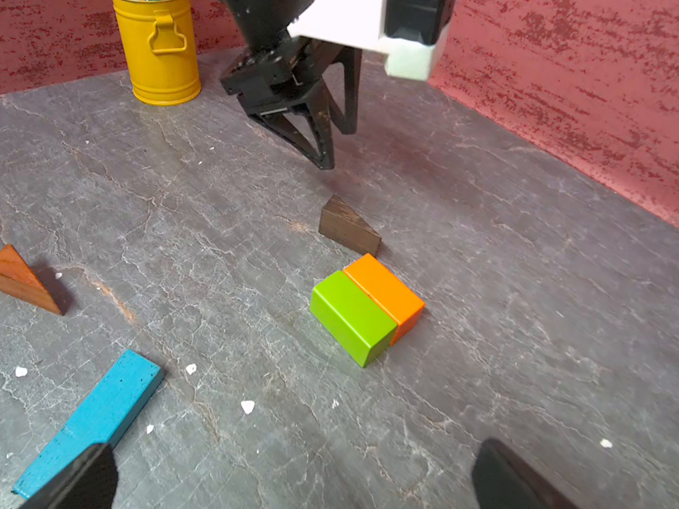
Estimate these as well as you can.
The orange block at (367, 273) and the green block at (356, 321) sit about 4.4cm from each other.
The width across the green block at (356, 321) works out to 3.8cm.
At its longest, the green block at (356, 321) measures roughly 6.4cm.
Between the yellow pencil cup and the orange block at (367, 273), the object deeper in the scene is the yellow pencil cup.
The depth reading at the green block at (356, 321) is 26.5cm.
